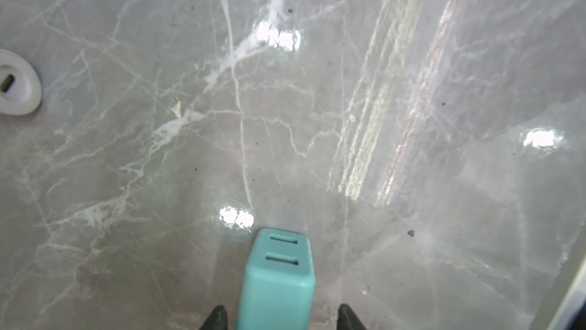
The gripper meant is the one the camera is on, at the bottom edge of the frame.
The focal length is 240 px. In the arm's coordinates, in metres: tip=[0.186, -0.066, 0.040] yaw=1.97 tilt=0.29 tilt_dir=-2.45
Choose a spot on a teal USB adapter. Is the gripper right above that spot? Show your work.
Teal USB adapter: pixel (274, 297)
Spot straight below the gripper: (284, 317)
Error right in the picture ~ -0.003 m
Error up in the picture ~ 0.014 m
Picture right, in the arm's axes = (cos(yaw), sin(yaw)) = (cos(1.97), sin(1.97)) = (-0.389, 0.921)
Picture up, in the arm's axes = (-sin(yaw), cos(yaw)) = (-0.921, -0.389)
Move = error right * picture right + error up * picture up = -0.003 * (-0.389, 0.921) + 0.014 * (-0.921, -0.389) = (-0.012, -0.008) m
Goal = tip + move = (0.186, -0.066) + (-0.012, -0.008) = (0.174, -0.074) m
Length of the move = sqrt((-0.012)**2 + (-0.008)**2) = 0.014 m
Lined up (within 0.02 m)? 0.014 < 0.02, so yes
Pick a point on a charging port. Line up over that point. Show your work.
Charging port: pixel (7, 84)
Spot straight below the gripper: (284, 317)
Error right in the picture ~ -0.119 m
Error up in the picture ~ 0.087 m
Picture right, in the arm's axes = (cos(yaw), sin(yaw)) = (cos(1.97), sin(1.97)) = (-0.389, 0.921)
Picture up, in the arm's axes = (-sin(yaw), cos(yaw)) = (-0.921, -0.389)
Move = error right * picture right + error up * picture up = -0.119 * (-0.389, 0.921) + 0.087 * (-0.921, -0.389) = (-0.034, -0.143) m
Goal = tip + move = (0.186, -0.066) + (-0.034, -0.143) = (0.152, -0.209) m
Length of the move = sqrt((-0.034)**2 + (-0.143)**2) = 0.147 m
Lined up before moving (within 0.02 m)? 0.147 >= 0.02, so no
